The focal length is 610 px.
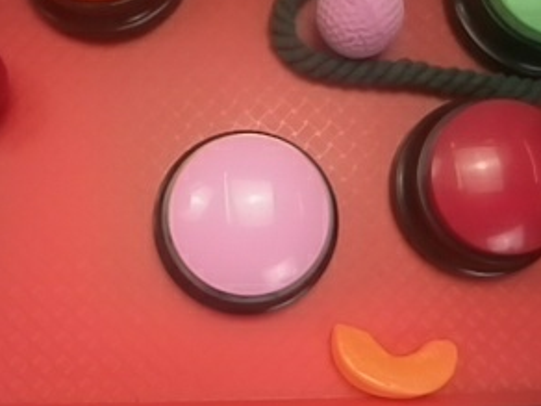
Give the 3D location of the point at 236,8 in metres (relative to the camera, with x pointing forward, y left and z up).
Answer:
(0.323, 0.017, 0.098)

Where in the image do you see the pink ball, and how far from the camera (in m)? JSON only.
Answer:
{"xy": [360, 13], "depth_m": 0.289}

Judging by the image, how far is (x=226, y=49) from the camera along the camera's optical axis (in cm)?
31.8

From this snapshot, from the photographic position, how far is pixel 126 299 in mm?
287

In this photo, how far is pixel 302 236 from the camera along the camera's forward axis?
0.27m

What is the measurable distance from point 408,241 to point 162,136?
0.13 m

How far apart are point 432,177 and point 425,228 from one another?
0.02 meters

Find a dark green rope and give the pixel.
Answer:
[440,76]

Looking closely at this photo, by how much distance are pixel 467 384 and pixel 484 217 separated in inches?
3.26

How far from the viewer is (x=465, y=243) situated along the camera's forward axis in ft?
0.92

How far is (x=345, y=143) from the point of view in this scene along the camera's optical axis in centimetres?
31.3

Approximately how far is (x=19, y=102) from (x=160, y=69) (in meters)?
0.07

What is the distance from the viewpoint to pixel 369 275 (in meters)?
0.30

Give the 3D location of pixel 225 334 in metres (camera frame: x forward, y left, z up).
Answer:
(0.288, 0.021, -0.062)

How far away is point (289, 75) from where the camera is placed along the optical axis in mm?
318

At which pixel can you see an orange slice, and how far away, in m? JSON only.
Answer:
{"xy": [395, 366], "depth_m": 0.289}

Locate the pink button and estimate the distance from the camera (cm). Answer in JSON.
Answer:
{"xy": [251, 217], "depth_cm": 26.9}

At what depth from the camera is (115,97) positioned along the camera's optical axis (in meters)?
0.31
